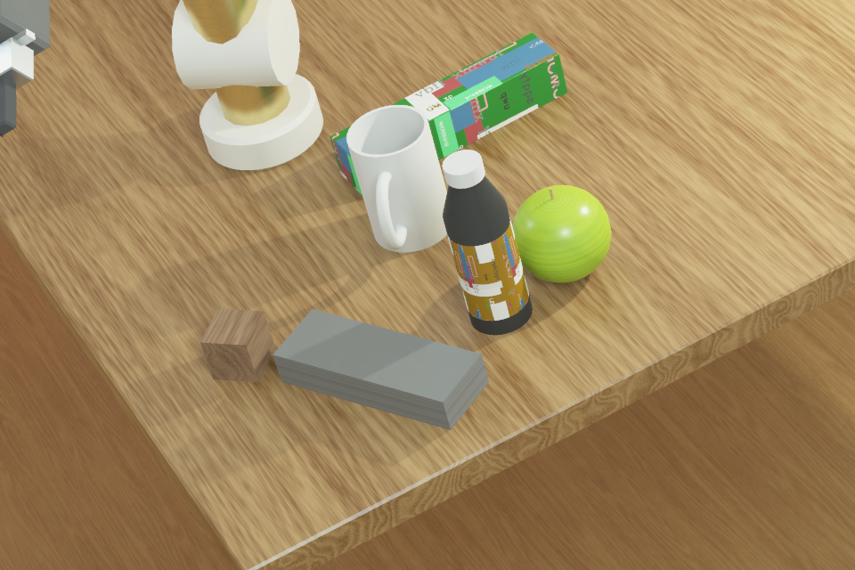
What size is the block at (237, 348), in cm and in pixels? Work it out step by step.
True size ≈ 5.5 cm
Opposite edges: (236, 380), (240, 310)
Size in pixels = √((240 - 236)² + (380 - 310)²) = 70 px
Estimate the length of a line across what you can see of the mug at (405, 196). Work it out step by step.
True size ≈ 11.8 cm
Opposite edges: (380, 108), (421, 249)
Size in pixels = √((421 - 380)² + (249 - 108)²) = 147 px
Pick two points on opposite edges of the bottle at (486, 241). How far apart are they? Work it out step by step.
True size ≈ 4.8 cm
Opposite edges: (452, 250), (513, 234)
Size in pixels = √((513 - 452)² + (250 - 234)²) = 63 px
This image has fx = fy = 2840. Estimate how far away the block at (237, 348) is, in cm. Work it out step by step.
Distance = focal length × true size / size in pixels = 2840 × 5.5 / 70 = 223.1 cm
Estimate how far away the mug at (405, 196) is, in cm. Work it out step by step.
Distance = focal length × true size / size in pixels = 2840 × 11.8 / 147 = 228.0 cm
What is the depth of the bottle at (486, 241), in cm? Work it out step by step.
Distance = focal length × true size / size in pixels = 2840 × 4.8 / 63 = 216.4 cm
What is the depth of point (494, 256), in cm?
214.6
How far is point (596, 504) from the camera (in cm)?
315.7
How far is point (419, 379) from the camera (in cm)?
213.0
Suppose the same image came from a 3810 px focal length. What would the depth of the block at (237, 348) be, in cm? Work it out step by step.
Distance = focal length × true size / size in pixels = 3810 × 5.5 / 70 = 299.4 cm
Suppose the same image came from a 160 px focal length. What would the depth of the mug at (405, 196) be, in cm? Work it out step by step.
Distance = focal length × true size / size in pixels = 160 × 11.8 / 147 = 12.8 cm
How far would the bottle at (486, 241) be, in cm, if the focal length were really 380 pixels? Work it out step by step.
Distance = focal length × true size / size in pixels = 380 × 4.8 / 63 = 29.0 cm
